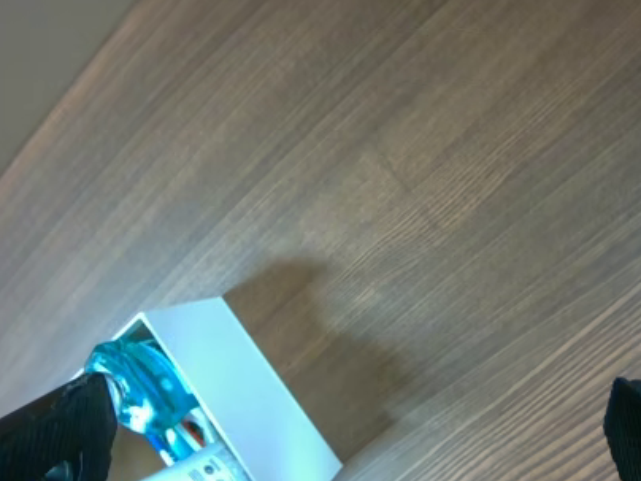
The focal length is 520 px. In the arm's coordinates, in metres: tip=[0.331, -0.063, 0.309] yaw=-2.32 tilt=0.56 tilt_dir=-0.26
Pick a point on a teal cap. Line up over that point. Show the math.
Teal cap: at (140, 380)
Where the gripper would land: (490, 279)
Gap right in the picture ≈ -0.222 m
Gap up in the picture ≈ -0.066 m
Picture right, in the arm's axes = (cos(yaw), sin(yaw)) = (cos(-2.32), sin(-2.32)) = (-0.681, -0.732)
Picture up, in the arm's axes = (-sin(yaw), cos(yaw)) = (0.732, -0.681)
Move = gap right × picture right + gap up × picture up = -0.222 × (-0.681, -0.732) + (-0.066) × (0.732, -0.681) = (0.103, 0.207) m
Target = tip + move = (0.331, -0.063) + (0.103, 0.207) = (0.434, 0.144) m
Length of the move = √(0.103² + 0.207²) = 0.231 m
Lined up before the move (within 0.02 m)? 0.231 ≥ 0.02, so no
